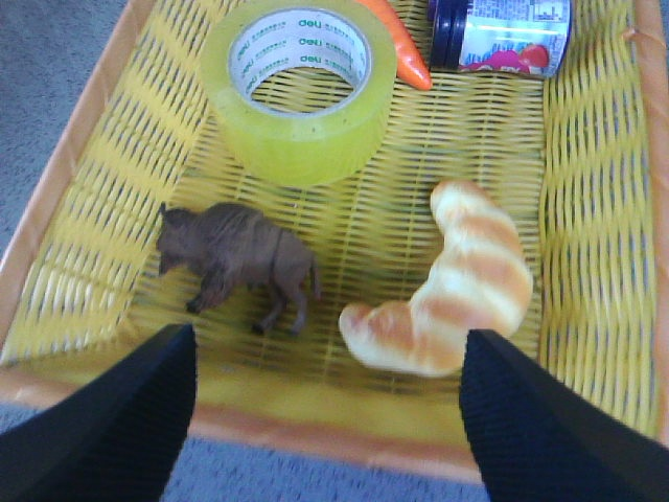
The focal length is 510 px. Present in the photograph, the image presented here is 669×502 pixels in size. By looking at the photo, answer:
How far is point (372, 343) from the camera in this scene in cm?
24.4

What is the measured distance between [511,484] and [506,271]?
6.60 inches

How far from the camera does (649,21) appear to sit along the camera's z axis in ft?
0.915

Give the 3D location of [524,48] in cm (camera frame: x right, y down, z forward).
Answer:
(11.4, -11.3, 30.7)

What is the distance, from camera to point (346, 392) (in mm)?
242

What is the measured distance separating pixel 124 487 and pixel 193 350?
0.110 ft

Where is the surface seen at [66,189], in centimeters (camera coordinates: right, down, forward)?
(-12.4, -2.3, 24.3)

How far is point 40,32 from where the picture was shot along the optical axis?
37.9 centimetres

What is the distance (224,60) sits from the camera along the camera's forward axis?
0.293 metres

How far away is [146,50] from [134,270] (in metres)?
0.122

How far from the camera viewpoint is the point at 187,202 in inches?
12.00

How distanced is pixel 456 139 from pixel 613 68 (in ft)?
0.299

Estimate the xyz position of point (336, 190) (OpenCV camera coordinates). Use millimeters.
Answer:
(3, -29, 311)

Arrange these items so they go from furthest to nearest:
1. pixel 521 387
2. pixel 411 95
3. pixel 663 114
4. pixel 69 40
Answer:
1. pixel 69 40
2. pixel 411 95
3. pixel 663 114
4. pixel 521 387

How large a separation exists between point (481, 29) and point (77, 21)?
0.947 ft

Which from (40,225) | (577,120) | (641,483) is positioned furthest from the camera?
(577,120)

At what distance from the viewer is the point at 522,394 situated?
0.086 metres

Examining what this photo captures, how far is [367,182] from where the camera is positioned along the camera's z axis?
31.2 centimetres

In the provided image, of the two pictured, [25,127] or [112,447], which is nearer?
[112,447]

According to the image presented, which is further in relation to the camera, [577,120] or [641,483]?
[577,120]

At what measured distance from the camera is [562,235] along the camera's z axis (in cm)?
27.7

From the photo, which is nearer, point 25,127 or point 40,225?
point 40,225

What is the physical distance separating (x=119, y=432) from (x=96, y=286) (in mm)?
203
